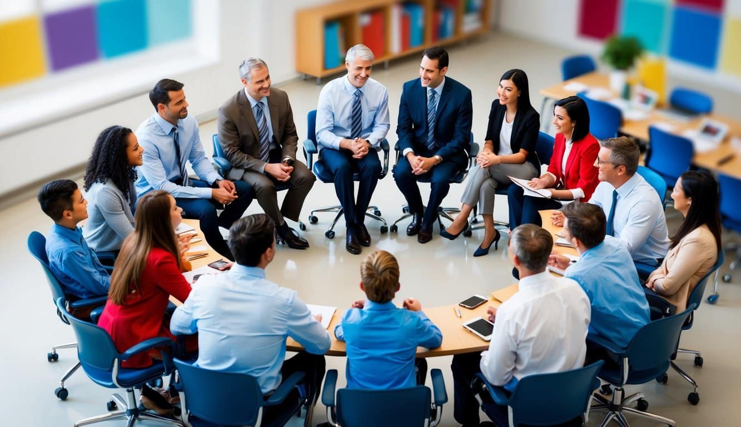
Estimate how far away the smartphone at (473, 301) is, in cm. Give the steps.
Edge pixels: (458, 304), (488, 299)
Real size across the view ≈ 15.7 cm
Size in pixels = √((488 − 458)² + (304 − 299)²) = 30 px
Focal length ≈ 780 px
Depth = focal length × real size / size in pixels = 780 × 15.7 / 30 = 408.2 cm
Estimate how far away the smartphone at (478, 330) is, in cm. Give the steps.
Edge pixels: (464, 323), (490, 340)
Real size across the view ≈ 15.7 cm
Size in pixels = √((490 − 464)² + (340 − 323)²) = 31 px
Depth = focal length × real size / size in pixels = 780 × 15.7 / 31 = 395.0 cm
